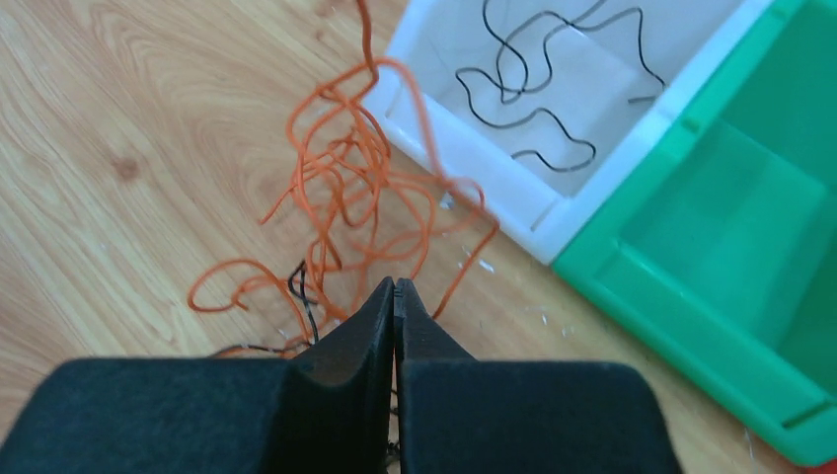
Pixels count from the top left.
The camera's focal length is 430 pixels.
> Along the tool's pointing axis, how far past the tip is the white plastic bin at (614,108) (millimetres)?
149 millimetres
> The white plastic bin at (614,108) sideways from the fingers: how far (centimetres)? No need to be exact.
13 centimetres to the right
